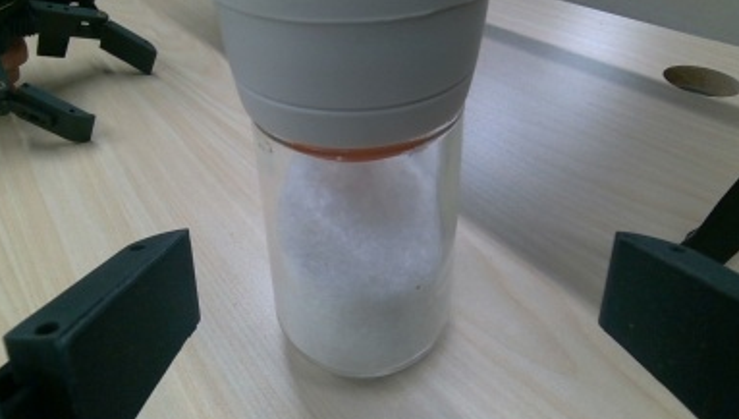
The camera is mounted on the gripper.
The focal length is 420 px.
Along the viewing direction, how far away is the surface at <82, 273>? 17.3 cm.
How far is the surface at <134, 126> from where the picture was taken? 25.9 cm.
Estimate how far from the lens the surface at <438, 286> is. 13.6 cm.
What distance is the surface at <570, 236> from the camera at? 19.4 cm.
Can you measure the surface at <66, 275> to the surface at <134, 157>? 8.4 cm.
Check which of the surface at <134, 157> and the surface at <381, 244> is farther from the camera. The surface at <134, 157>.
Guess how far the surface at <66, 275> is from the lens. 17.3 cm.
